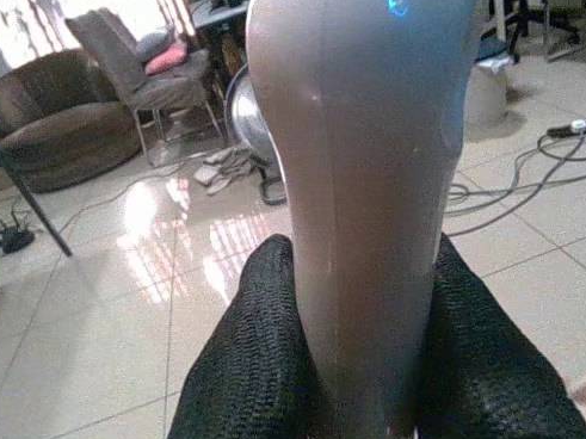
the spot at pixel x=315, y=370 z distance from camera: 6.7 centimetres
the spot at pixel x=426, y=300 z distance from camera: 6.5 centimetres
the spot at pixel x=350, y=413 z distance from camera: 7.0 centimetres
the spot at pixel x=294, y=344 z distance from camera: 6.4 centimetres
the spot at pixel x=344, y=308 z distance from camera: 6.1 centimetres
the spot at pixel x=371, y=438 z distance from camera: 7.3 centimetres
